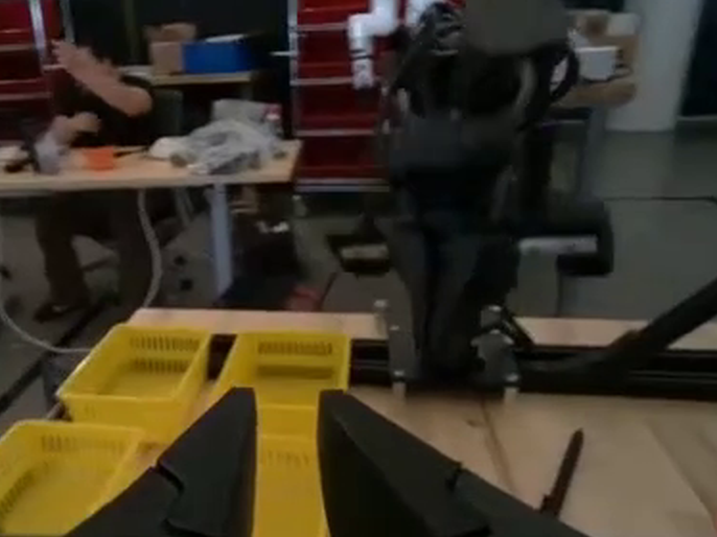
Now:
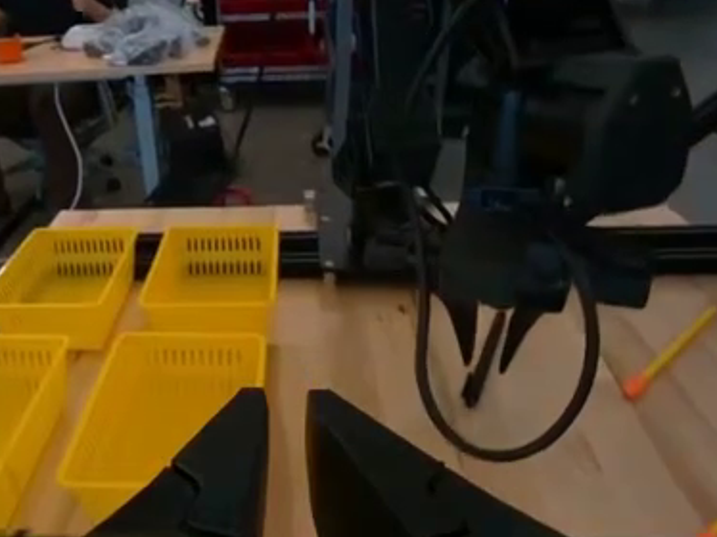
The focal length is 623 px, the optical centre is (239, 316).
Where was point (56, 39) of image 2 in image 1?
[145, 149]
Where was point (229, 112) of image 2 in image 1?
[302, 218]
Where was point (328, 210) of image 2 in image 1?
[397, 319]
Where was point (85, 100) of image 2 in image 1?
[160, 201]
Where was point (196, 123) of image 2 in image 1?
[270, 228]
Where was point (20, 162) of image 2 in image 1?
[99, 259]
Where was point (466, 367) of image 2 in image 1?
[542, 488]
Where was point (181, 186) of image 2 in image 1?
[252, 288]
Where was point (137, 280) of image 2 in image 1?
[209, 379]
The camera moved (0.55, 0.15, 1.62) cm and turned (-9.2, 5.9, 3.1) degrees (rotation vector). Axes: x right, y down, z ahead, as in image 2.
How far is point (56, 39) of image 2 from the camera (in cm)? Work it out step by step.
Match in image 1: (145, 149)
Lens distortion: small
With the camera's turn undone = (145, 149) rotated by (9.2, -5.9, -3.1) degrees = (58, 38)
Disparity in x = 58 - 56 = 2 px, too small to triangulate
Estimated depth ~ 224.8 cm
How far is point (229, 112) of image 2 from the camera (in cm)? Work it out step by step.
Match in image 1: (302, 218)
Lens distortion: small
With the camera's turn undone = (302, 218) rotated by (9.2, -5.9, -3.1) degrees = (230, 111)
Disparity in x = 230 - 229 = 1 px, too small to triangulate
Estimated depth ~ 369.8 cm
